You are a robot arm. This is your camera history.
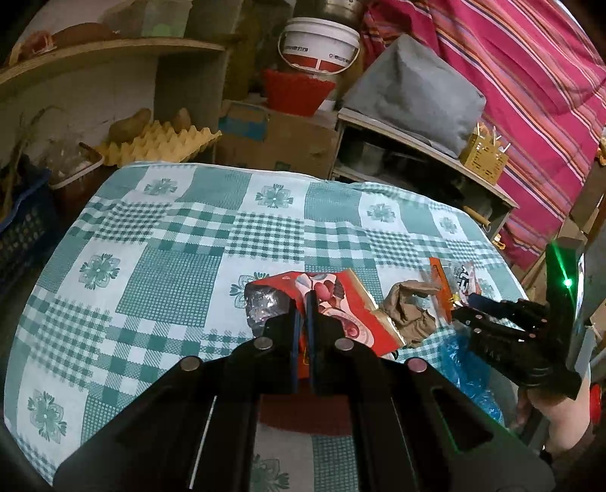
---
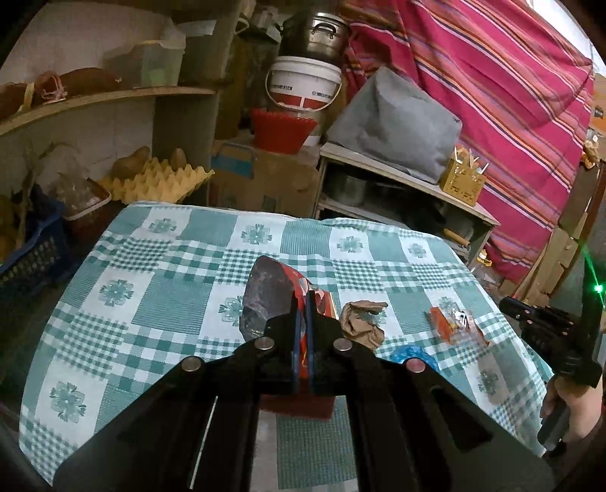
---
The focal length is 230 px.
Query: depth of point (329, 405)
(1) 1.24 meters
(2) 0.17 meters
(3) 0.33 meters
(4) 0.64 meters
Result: 2
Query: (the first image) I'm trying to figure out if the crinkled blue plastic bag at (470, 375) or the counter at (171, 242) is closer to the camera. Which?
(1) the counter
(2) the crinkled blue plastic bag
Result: 2
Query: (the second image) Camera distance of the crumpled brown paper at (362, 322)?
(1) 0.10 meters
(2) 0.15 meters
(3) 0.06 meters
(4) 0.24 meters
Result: 4
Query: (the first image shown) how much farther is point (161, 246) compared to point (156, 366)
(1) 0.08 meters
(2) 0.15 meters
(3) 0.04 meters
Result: 1
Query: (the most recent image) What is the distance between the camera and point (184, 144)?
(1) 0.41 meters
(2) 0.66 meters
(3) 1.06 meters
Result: 2
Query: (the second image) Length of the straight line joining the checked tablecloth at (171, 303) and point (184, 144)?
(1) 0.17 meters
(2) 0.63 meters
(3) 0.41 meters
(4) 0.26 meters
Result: 2
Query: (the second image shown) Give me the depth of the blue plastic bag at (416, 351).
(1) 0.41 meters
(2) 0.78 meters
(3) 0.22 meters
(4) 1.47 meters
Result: 3
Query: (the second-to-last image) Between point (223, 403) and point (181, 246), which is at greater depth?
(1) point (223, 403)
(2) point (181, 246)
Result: 2
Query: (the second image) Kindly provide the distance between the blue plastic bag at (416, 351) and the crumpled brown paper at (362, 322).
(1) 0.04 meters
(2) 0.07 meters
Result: 2
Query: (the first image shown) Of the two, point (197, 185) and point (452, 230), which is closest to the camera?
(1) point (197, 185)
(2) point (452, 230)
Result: 1
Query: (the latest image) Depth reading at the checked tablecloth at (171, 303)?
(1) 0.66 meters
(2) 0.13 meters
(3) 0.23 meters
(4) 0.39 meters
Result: 3
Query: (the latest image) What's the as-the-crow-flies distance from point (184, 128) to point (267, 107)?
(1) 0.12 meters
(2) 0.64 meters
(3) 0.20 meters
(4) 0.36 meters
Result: 4
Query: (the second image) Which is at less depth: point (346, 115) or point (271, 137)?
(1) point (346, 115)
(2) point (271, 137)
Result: 2
